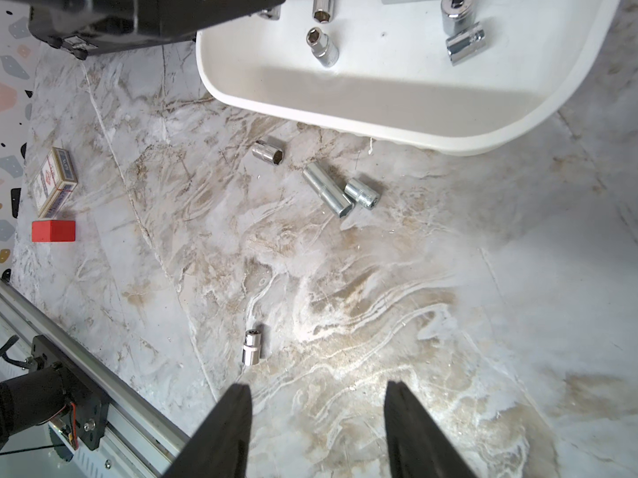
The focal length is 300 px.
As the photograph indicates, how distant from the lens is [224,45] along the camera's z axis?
236mm

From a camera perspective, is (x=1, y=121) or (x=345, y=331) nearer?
(x=345, y=331)

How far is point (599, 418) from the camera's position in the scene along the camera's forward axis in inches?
6.72

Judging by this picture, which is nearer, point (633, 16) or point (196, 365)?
point (633, 16)

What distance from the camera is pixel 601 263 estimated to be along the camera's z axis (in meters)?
0.17

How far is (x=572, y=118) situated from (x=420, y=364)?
0.17m

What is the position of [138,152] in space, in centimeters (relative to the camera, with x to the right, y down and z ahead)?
(-22.4, -10.0, 36.6)

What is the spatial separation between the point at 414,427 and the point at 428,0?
0.810ft

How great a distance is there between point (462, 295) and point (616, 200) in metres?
0.10

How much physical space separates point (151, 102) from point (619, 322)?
0.46 metres

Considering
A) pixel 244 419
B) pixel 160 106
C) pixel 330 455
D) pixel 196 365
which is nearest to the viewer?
pixel 244 419

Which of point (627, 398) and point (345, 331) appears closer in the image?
point (627, 398)

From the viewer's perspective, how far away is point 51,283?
46.9 centimetres

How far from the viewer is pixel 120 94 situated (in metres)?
0.38

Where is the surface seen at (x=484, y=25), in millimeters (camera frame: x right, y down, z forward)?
(108, -131, 191)

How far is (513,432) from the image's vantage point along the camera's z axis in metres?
0.19

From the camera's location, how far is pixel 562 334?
17.7 cm

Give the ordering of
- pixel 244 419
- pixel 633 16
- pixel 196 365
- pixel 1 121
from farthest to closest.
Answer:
pixel 1 121, pixel 196 365, pixel 633 16, pixel 244 419

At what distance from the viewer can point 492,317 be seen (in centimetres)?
19.4

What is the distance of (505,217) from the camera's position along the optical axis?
0.622 feet

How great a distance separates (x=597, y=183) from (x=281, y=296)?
0.23 meters

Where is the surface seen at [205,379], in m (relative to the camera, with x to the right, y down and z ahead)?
(-0.117, 0.135, 0.313)

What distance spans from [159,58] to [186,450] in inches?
15.94
